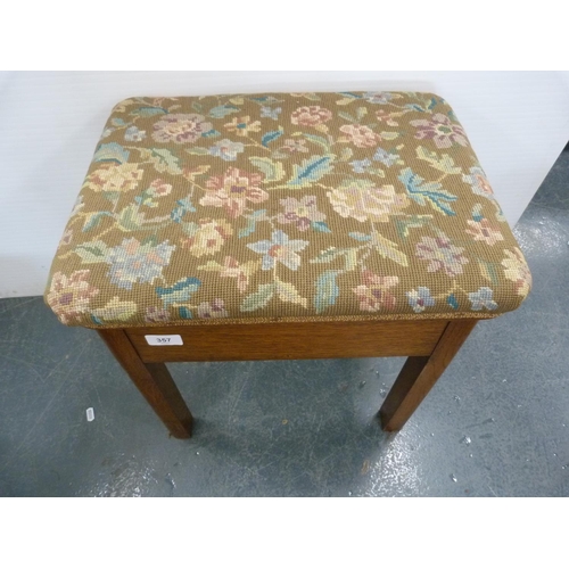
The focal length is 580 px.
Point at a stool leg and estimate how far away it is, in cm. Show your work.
Position in the image: (151, 384)
Endpoints: (107, 329), (190, 436)
Apparent size = √((190 - 107)² + (436 - 329)²) = 135 px
True size ≈ 17.2 cm
Depth = focal length × true size / apparent size = 580 × 17.2 / 135 = 73.9 cm
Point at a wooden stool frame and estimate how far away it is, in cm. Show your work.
Position in the image: (289, 346)
Endpoints: (118, 360), (460, 346)
Apparent size = √((460 - 118)² + (360 - 346)²) = 342 px
True size ≈ 38.3 cm
Depth = focal length × true size / apparent size = 580 × 38.3 / 342 = 65.0 cm
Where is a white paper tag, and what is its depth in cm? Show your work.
Position in the image: (164, 340)
Endpoints: (146, 339), (182, 341)
Apparent size = √((182 - 146)² + (341 - 339)²) = 36 px
True size ≈ 3.9 cm
Depth = focal length × true size / apparent size = 580 × 3.9 / 36 = 62.8 cm
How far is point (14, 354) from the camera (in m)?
0.988
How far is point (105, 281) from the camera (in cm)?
55.7
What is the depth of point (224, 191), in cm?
62.5
